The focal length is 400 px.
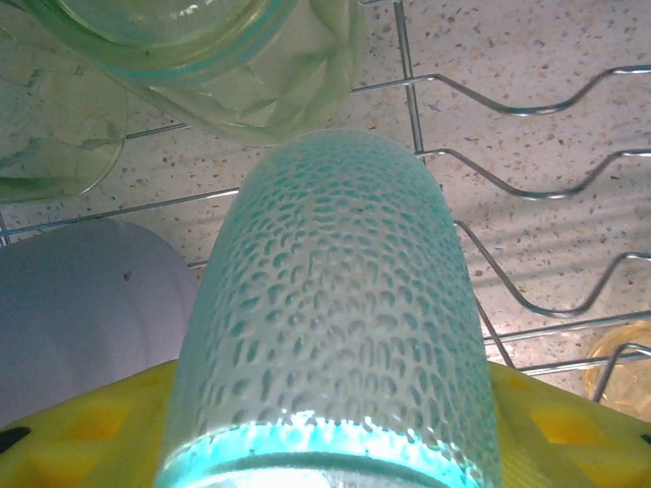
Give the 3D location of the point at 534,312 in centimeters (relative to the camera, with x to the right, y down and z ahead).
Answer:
(10.8, 3.6, 20.4)

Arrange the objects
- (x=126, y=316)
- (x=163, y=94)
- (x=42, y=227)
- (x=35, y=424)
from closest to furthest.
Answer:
1. (x=35, y=424)
2. (x=163, y=94)
3. (x=126, y=316)
4. (x=42, y=227)

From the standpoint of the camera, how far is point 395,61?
182 mm

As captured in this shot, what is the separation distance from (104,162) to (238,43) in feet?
0.49

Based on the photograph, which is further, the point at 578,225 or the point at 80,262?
the point at 578,225

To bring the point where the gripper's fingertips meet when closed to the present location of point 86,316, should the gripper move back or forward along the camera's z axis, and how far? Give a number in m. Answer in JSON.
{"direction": "forward", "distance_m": 0.022}

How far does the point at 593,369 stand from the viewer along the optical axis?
0.678 feet

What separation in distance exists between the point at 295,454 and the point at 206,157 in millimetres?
169

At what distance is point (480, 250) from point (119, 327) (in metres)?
0.16

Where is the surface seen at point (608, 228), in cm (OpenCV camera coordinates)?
(14.0, -0.8, 19.4)

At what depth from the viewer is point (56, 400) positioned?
96 mm

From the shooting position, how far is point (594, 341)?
20.5 centimetres

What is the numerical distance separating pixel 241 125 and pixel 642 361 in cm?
23.1

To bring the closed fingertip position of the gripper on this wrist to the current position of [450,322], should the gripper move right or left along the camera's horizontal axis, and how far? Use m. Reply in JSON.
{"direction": "right", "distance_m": 0.021}

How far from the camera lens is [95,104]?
0.18 meters

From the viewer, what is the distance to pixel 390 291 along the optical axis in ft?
0.22

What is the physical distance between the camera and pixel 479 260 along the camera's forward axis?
0.655 ft

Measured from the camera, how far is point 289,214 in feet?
0.26

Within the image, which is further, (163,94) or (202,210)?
(202,210)

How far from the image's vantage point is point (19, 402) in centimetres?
8.8

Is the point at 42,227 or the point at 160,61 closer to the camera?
the point at 160,61

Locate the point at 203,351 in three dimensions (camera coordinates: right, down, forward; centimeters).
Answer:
(-1.9, 1.7, 6.3)

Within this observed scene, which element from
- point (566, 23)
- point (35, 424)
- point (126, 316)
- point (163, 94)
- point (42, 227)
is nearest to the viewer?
point (35, 424)

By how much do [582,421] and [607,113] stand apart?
0.17m

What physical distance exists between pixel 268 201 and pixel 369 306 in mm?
33

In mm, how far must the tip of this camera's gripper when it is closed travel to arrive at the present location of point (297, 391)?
43

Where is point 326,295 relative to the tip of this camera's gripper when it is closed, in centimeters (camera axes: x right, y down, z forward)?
(-0.1, -2.6, -2.9)
